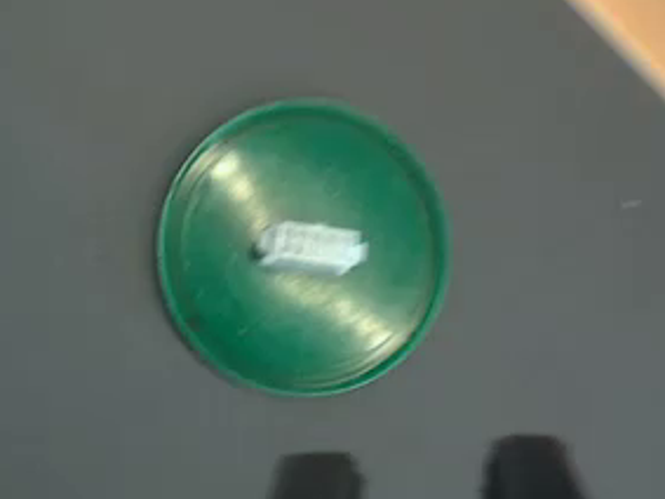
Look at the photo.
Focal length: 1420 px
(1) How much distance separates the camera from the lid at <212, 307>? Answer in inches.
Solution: 16.0 inches
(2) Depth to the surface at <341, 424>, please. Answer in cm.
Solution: 41.6 centimetres
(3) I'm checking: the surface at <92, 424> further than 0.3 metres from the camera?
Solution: yes
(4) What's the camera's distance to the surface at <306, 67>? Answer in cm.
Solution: 41.5 centimetres
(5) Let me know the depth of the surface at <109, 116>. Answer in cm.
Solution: 40.5 centimetres
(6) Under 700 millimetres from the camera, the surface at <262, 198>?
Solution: yes
